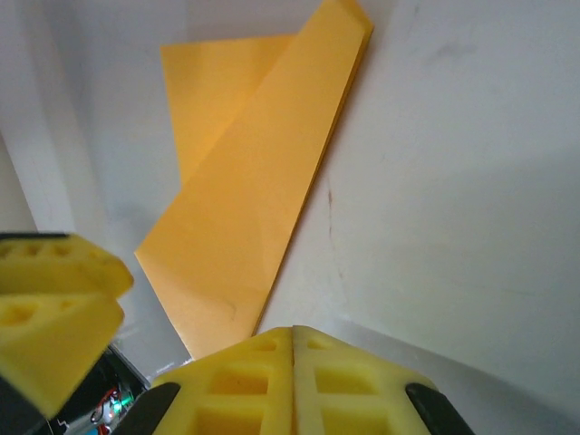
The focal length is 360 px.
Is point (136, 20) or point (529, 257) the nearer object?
point (529, 257)

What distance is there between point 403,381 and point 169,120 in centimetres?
13.3

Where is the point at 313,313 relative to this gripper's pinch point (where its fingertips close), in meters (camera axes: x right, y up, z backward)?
(0.007, 0.001, -0.026)

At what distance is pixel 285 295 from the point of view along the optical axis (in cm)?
12.9

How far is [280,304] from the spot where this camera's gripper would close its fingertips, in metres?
0.039

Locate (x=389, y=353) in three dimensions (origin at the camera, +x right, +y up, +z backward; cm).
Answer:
(2.9, -3.9, -10.1)

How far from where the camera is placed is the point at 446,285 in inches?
3.19

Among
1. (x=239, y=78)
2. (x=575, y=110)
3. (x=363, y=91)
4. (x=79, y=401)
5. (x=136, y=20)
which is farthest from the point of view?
(x=79, y=401)

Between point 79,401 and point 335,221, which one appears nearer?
point 335,221

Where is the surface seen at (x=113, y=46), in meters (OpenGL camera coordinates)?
(-0.084, 0.082, -0.169)

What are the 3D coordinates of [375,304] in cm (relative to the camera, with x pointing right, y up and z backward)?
(2.4, -2.4, -9.9)

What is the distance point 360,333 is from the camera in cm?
10.7

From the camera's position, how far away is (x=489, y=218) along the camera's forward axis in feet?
0.229

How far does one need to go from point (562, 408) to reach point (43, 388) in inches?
5.68

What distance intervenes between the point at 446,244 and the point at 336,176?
3.2 cm

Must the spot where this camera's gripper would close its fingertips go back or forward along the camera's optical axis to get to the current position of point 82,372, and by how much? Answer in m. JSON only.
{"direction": "forward", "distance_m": 0.032}

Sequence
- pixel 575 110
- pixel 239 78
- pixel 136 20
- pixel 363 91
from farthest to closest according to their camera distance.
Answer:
1. pixel 136 20
2. pixel 239 78
3. pixel 363 91
4. pixel 575 110

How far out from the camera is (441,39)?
0.217 feet

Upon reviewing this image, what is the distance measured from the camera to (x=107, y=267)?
15.2cm

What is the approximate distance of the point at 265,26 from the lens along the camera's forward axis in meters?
0.096

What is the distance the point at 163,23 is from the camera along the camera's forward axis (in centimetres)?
13.2

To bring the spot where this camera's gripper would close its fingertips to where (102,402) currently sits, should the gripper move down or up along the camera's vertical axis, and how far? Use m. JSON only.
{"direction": "down", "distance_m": 0.185}

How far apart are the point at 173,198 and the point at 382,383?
13.6 centimetres

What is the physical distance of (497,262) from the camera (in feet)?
0.233

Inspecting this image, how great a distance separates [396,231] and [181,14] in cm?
10.3

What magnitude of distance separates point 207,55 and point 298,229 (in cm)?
6.4

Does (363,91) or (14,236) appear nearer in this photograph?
(363,91)
